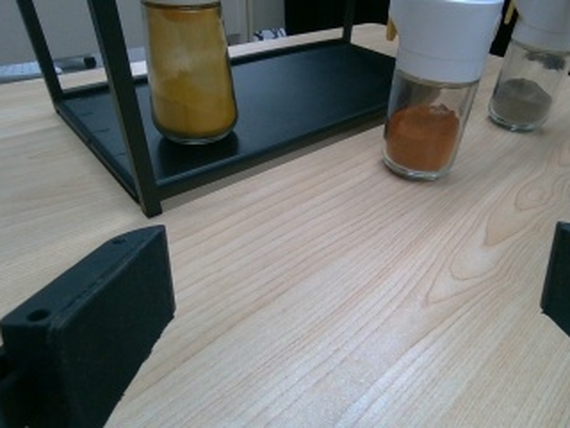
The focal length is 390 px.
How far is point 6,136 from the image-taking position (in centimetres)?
34.8

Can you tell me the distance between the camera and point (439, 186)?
0.985 feet

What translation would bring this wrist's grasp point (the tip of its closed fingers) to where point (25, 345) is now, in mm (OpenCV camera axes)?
(-54, 11, -56)

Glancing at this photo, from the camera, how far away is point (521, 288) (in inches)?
8.54

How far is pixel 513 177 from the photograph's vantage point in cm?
31.2

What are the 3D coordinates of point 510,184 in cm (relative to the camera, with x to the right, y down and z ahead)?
(18.5, -2.4, 30.4)

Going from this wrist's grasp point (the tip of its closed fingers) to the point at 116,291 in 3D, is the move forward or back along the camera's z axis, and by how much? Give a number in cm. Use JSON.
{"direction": "back", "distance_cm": 4.3}

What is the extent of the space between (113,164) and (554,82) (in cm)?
39.2

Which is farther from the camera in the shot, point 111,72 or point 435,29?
point 435,29

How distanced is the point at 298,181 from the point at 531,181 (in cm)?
19.7

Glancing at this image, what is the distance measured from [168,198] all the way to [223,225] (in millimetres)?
51

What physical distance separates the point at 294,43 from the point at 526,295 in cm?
51.0

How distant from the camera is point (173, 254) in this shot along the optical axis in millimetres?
237

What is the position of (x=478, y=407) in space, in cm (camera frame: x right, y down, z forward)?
(8.5, 8.5, 16.3)

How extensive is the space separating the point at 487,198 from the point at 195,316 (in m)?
0.229

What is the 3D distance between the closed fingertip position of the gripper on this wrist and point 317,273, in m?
0.116

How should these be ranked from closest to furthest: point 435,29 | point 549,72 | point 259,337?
point 259,337 < point 435,29 < point 549,72

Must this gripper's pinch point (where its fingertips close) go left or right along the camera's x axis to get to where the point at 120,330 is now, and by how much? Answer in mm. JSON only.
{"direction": "left", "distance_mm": 48}

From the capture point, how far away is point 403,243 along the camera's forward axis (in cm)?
24.7

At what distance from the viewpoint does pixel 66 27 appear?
143.7 centimetres

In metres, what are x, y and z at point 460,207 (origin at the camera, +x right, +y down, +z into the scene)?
(0.131, -0.005, 0.280)

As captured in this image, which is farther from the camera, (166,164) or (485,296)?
(166,164)

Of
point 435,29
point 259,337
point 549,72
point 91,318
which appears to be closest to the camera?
point 91,318

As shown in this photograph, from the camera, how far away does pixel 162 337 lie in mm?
189

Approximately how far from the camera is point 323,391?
6.62 inches

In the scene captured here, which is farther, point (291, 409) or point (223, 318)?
point (223, 318)

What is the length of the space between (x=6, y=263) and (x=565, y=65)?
0.456 meters
